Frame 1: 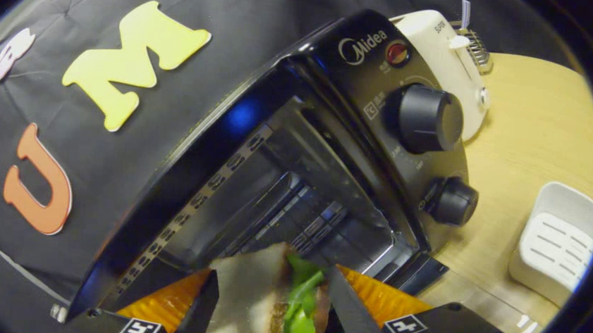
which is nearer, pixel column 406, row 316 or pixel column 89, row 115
pixel column 406, row 316
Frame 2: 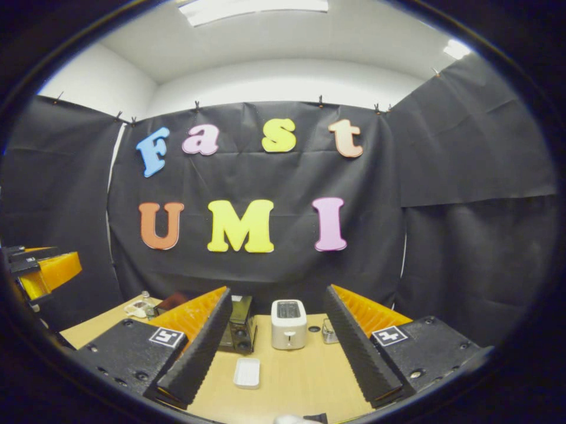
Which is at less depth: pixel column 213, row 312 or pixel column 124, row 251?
pixel column 213, row 312
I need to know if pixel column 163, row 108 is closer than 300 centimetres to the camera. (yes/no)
yes
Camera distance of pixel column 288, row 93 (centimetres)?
119.4
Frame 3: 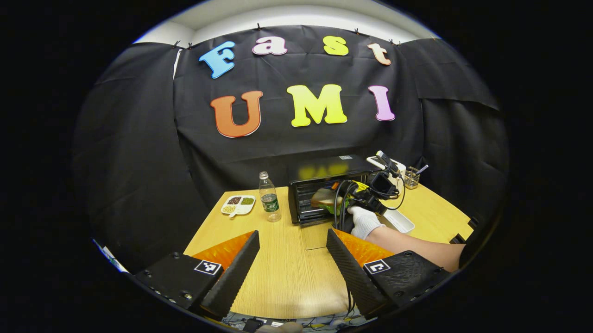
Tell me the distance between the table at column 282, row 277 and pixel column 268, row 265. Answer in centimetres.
6.3
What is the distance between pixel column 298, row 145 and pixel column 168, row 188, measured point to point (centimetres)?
80.4
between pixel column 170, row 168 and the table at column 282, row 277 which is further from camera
pixel column 170, row 168
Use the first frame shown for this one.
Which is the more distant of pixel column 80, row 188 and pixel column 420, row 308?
pixel column 80, row 188
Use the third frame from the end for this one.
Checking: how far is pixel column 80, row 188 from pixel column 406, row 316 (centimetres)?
70.1
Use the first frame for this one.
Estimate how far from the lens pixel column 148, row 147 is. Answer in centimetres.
44.6
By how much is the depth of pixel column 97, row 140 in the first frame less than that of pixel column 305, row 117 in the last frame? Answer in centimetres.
39.6
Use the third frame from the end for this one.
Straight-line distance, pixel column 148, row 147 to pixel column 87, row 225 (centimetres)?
33.9
